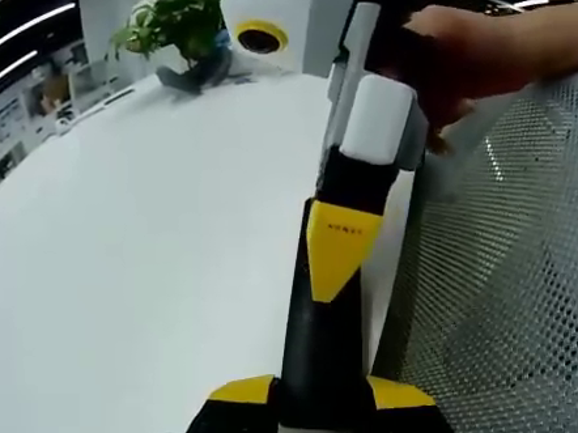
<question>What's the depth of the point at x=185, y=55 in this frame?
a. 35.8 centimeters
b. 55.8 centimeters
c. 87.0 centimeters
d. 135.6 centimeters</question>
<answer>b. 55.8 centimeters</answer>
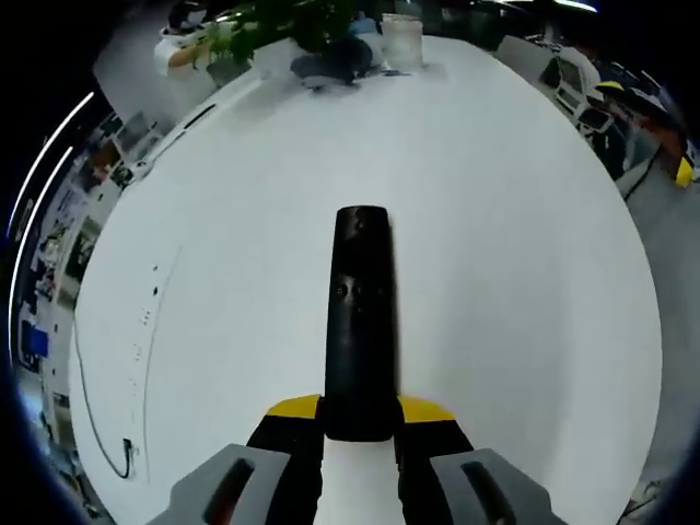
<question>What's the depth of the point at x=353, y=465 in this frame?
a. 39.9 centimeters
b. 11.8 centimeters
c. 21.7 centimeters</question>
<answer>b. 11.8 centimeters</answer>
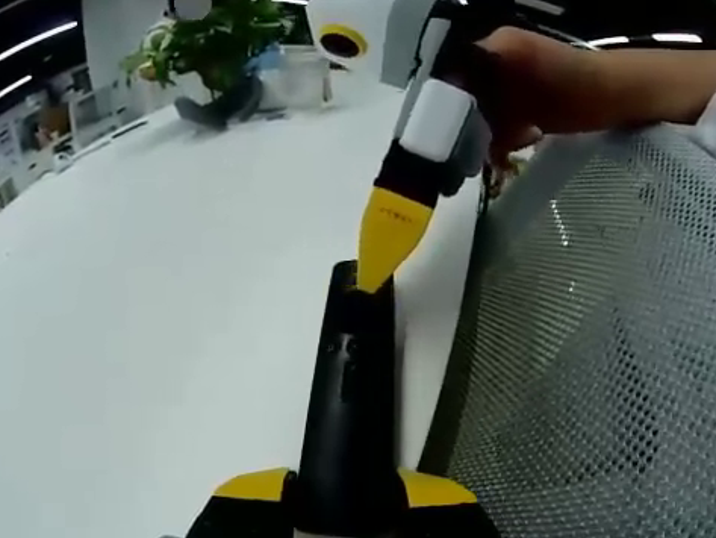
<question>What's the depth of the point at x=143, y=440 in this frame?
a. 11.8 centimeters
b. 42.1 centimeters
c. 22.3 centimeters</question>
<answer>a. 11.8 centimeters</answer>
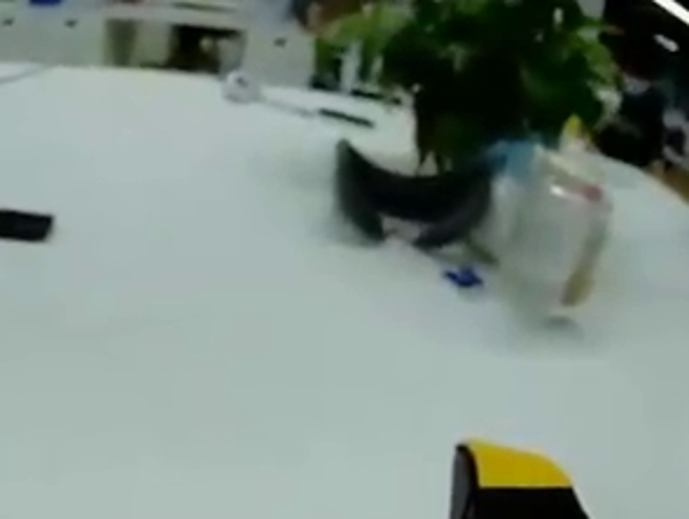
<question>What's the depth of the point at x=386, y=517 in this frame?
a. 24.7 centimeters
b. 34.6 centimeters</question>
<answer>a. 24.7 centimeters</answer>
